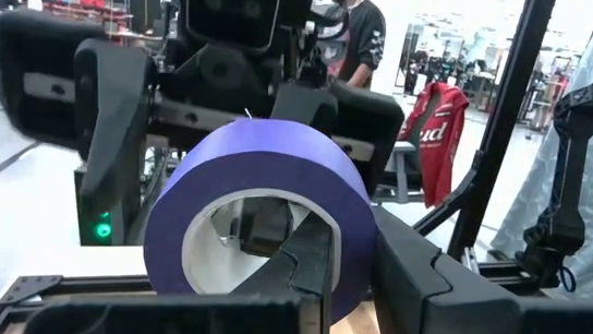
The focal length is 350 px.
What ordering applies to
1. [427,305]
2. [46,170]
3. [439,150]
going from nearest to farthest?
1. [427,305]
2. [439,150]
3. [46,170]

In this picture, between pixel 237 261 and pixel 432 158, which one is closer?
pixel 237 261

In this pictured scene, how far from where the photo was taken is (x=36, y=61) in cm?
16.0

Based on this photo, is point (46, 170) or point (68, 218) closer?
point (68, 218)

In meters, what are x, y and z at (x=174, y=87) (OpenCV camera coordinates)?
(-0.059, -0.039, 0.176)

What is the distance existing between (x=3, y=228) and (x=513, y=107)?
104.14 inches

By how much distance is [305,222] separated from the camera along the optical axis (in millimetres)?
91

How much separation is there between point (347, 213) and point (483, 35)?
523.5 cm

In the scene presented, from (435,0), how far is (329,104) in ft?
17.246

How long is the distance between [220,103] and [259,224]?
90mm

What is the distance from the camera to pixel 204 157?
0.087 m

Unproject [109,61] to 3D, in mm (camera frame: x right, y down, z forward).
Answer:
(-75, -42, 145)

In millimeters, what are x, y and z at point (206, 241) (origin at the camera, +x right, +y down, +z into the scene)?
(-26, 22, 105)

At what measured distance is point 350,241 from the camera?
89 mm

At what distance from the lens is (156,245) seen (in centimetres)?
9.3

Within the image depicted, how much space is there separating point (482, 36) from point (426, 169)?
10.300ft

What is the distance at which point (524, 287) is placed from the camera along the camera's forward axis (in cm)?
72.8

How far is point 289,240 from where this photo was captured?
0.264 ft

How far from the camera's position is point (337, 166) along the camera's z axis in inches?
3.44

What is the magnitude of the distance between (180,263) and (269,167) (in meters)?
0.038

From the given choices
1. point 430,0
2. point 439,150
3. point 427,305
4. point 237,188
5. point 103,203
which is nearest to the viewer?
point 427,305

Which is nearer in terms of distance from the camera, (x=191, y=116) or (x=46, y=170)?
(x=191, y=116)

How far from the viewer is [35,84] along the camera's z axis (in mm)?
164
